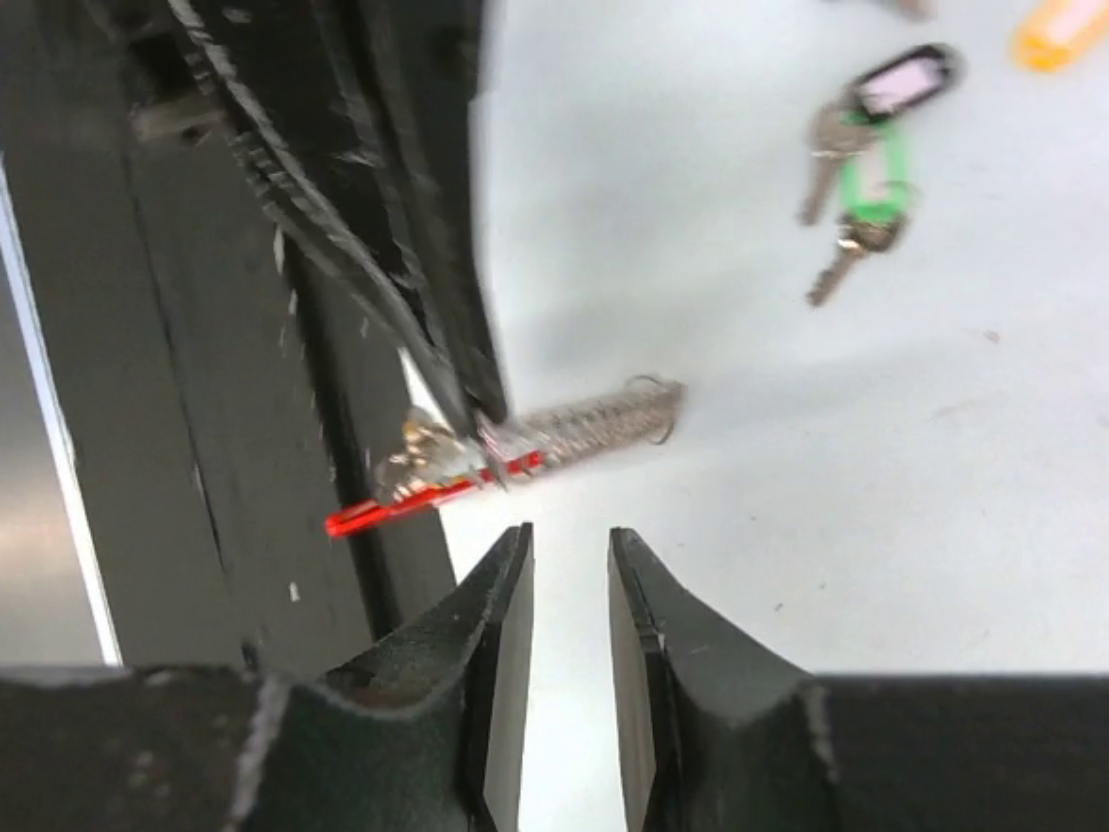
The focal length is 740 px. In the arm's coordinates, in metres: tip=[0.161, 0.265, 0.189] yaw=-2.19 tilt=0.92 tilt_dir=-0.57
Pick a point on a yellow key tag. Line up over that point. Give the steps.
Yellow key tag: pixel (1060, 33)
Where the gripper would land: (602, 508)
Error right in the picture: about 0.190 m
Error up in the picture: about 0.195 m
Picture right, in the arm's axes = (cos(yaw), sin(yaw)) = (cos(-2.19), sin(-2.19)) = (-0.580, -0.814)
Picture up, in the arm's axes = (-sin(yaw), cos(yaw)) = (0.814, -0.580)
Move = error right * picture right + error up * picture up = 0.190 * (-0.580, -0.814) + 0.195 * (0.814, -0.580) = (0.049, -0.268) m
Goal = tip + move = (0.161, 0.265) + (0.049, -0.268) = (0.210, -0.003) m
Distance to move = sqrt(0.049^2 + (-0.268)^2) = 0.272 m
Lined up before moving (within 0.02 m)? 0.272 >= 0.02, so no
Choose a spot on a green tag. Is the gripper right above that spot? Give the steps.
Green tag: pixel (876, 174)
Where the gripper would land: (602, 508)
Error right in the picture: about 0.116 m
Error up in the picture: about 0.140 m
Picture right, in the arm's axes = (cos(yaw), sin(yaw)) = (cos(-2.19), sin(-2.19)) = (-0.580, -0.814)
Picture up, in the arm's axes = (-sin(yaw), cos(yaw)) = (0.814, -0.580)
Move = error right * picture right + error up * picture up = 0.116 * (-0.580, -0.814) + 0.140 * (0.814, -0.580) = (0.047, -0.176) m
Goal = tip + move = (0.161, 0.265) + (0.047, -0.176) = (0.208, 0.089) m
Distance to move = sqrt(0.047^2 + (-0.176)^2) = 0.182 m
Lined up (within 0.02 m)? 0.182 >= 0.02, so no
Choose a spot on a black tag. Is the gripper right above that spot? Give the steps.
Black tag: pixel (926, 70)
Where the gripper would land: (602, 508)
Error right in the picture: about 0.136 m
Error up in the picture: about 0.182 m
Picture right, in the arm's axes = (cos(yaw), sin(yaw)) = (cos(-2.19), sin(-2.19)) = (-0.580, -0.814)
Picture up, in the arm's axes = (-sin(yaw), cos(yaw)) = (0.814, -0.580)
Move = error right * picture right + error up * picture up = 0.136 * (-0.580, -0.814) + 0.182 * (0.814, -0.580) = (0.069, -0.216) m
Goal = tip + move = (0.161, 0.265) + (0.069, -0.216) = (0.230, 0.049) m
Distance to move = sqrt(0.069^2 + (-0.216)^2) = 0.227 m
Lined up (within 0.02 m)? 0.227 >= 0.02, so no
